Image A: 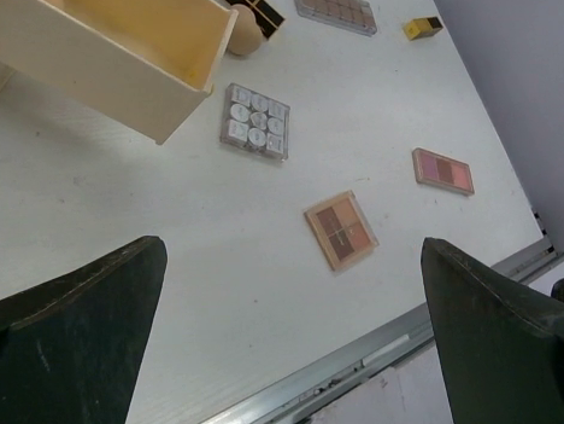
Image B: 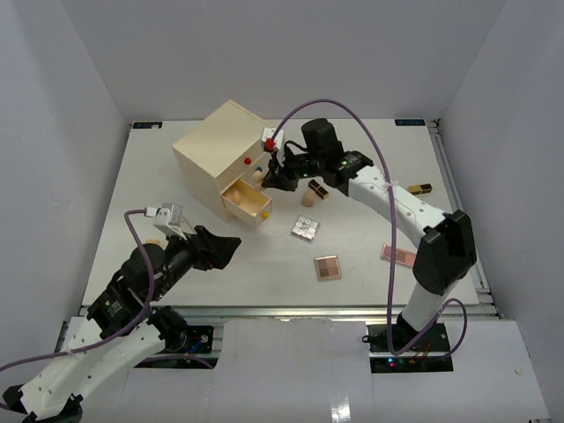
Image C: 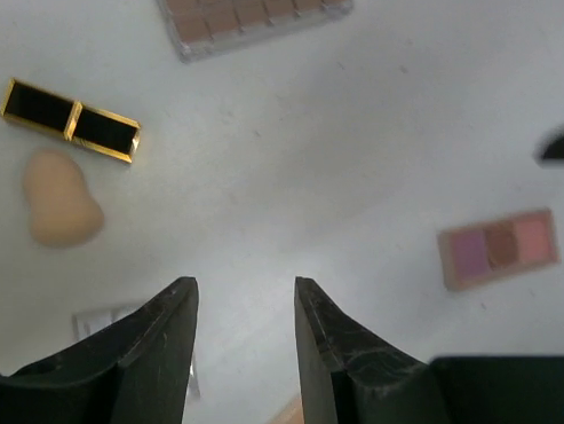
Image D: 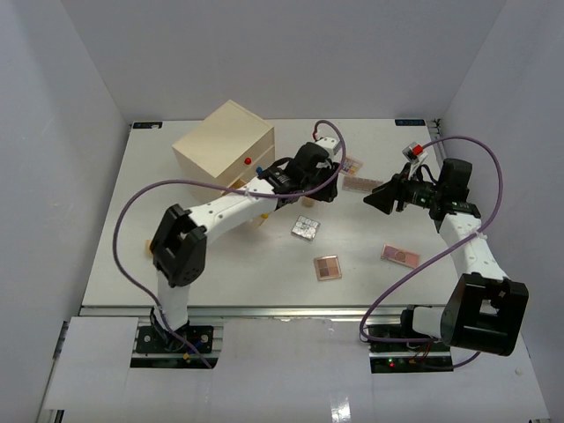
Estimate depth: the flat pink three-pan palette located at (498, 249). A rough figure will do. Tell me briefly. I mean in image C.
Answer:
Around 36 centimetres.
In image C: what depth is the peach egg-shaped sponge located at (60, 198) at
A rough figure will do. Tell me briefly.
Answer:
Approximately 24 centimetres.
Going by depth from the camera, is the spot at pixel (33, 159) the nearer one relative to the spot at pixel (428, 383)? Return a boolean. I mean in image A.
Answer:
true
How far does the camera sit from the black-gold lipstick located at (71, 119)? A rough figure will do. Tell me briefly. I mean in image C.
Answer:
Estimated at 25 centimetres.
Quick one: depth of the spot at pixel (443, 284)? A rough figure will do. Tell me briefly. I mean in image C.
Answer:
The camera is 35 centimetres from the spot at pixel (443, 284).
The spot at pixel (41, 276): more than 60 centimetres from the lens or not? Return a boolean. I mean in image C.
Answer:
false
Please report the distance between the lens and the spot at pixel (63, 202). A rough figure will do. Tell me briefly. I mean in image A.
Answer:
I'd estimate 36 centimetres.
